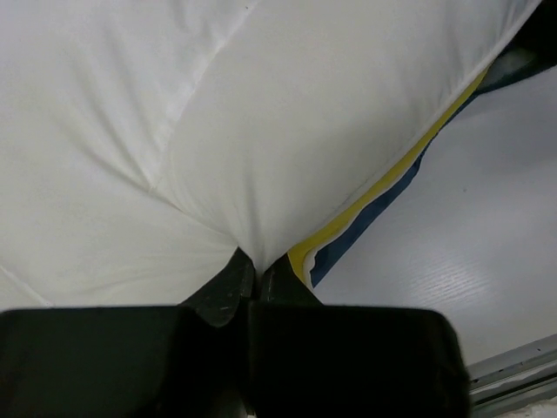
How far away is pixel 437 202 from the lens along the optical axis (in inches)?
10.57

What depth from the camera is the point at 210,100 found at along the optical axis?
235 mm

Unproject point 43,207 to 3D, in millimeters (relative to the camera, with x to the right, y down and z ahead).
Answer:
(-198, -2, 278)

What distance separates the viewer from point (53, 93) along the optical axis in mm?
273

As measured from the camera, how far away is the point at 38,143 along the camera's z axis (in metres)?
0.279

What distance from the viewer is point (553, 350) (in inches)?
10.59

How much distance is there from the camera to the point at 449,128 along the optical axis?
0.266m

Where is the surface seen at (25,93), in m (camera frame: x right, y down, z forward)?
(-0.213, -0.097, 0.279)

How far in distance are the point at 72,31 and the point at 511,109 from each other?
0.353 m

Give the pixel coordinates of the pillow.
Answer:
(262, 131)

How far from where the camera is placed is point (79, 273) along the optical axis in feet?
0.878

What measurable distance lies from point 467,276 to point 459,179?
0.077m

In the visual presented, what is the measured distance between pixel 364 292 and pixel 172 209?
16.3cm

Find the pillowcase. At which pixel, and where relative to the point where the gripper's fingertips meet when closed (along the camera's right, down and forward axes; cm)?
(370, 219), offset (7.7, -1.0, 12.0)

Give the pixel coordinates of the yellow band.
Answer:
(383, 178)

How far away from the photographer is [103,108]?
0.264 m

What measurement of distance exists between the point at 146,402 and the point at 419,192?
0.885 ft
